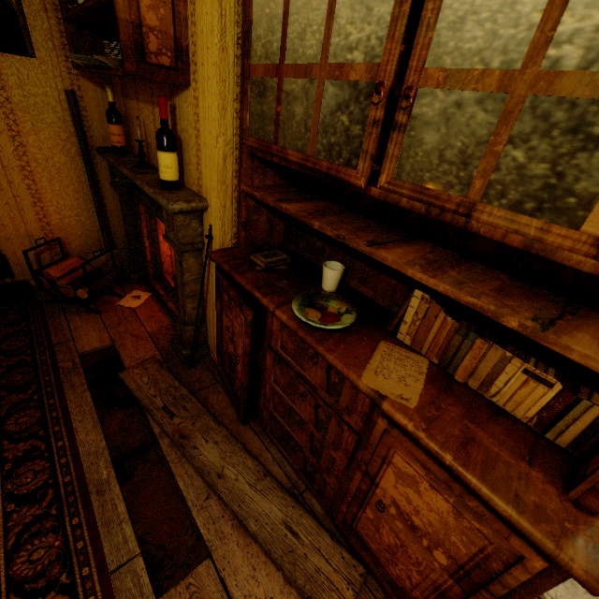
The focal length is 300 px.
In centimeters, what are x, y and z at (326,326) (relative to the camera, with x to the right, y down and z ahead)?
(11, 11, 127)

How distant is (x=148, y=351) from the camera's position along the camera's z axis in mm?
2342

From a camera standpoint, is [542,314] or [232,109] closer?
[542,314]

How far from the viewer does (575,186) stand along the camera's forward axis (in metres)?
0.64

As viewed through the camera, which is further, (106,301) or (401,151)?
(106,301)

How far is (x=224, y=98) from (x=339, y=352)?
1309mm

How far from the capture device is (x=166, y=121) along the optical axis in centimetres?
164

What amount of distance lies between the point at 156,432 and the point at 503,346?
6.07 feet

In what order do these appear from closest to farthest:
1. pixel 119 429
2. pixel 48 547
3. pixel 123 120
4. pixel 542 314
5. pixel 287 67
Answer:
pixel 542 314, pixel 287 67, pixel 48 547, pixel 119 429, pixel 123 120

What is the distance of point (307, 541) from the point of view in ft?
4.63

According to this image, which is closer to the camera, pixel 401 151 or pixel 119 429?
pixel 401 151

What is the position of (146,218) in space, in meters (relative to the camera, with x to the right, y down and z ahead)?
(-1.40, -0.74, 2.75)

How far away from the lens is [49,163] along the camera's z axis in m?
2.51

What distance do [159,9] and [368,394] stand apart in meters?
1.86

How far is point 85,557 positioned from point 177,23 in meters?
2.42

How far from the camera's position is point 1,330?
2.30m

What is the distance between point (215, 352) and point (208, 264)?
71cm

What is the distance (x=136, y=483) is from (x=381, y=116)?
1985 millimetres

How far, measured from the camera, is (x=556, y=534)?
729mm

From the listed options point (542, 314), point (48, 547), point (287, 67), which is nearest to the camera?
point (542, 314)

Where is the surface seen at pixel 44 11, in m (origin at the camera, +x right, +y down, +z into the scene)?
(-1.80, -2.03, 2.12)

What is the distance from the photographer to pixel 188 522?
146 centimetres

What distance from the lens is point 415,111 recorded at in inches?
33.4
